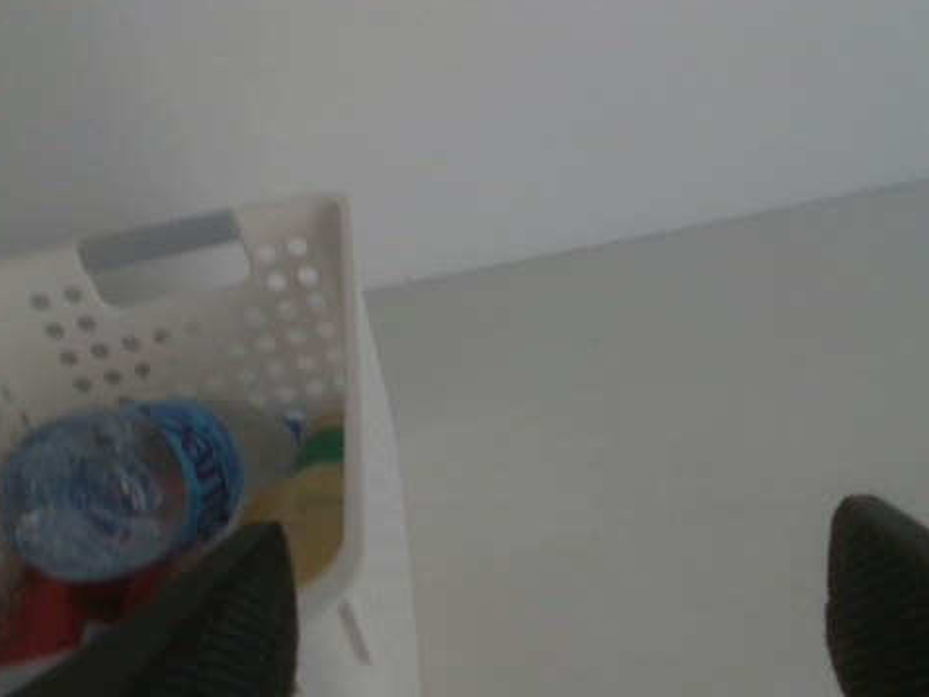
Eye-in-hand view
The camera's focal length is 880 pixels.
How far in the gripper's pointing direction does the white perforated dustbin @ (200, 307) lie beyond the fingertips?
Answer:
0.298 m
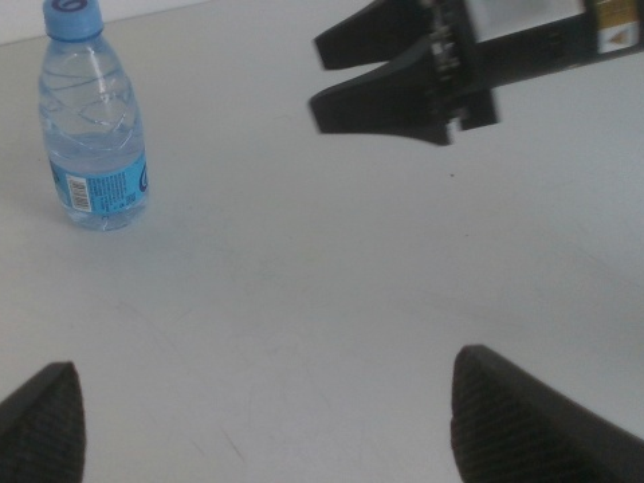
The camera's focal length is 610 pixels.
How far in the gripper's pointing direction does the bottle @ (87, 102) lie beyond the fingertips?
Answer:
0.282 m
